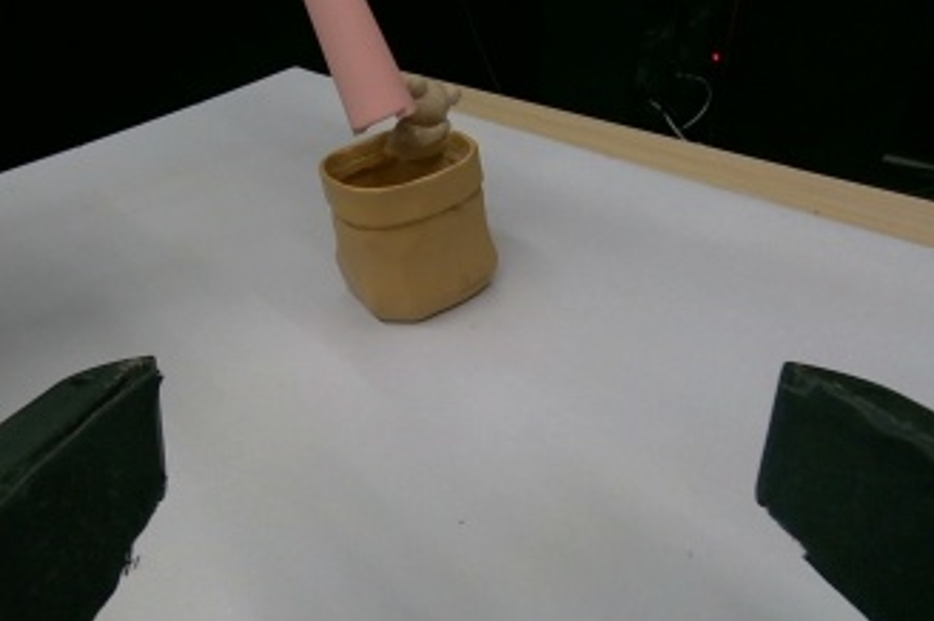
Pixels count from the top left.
### For a two-finger grasp, how wide is the small tan pouch-shaped holder, in inches? No need to be exact. Leave out the unit.
3

### The small tan pouch-shaped holder at [417, 257] is how far from the pink handle at [363, 66], in inches? No need to be exact. Leave out the unit.
3

### Say the depth of the pink handle. (in inches) No need to be exact. Leave out the unit.
10

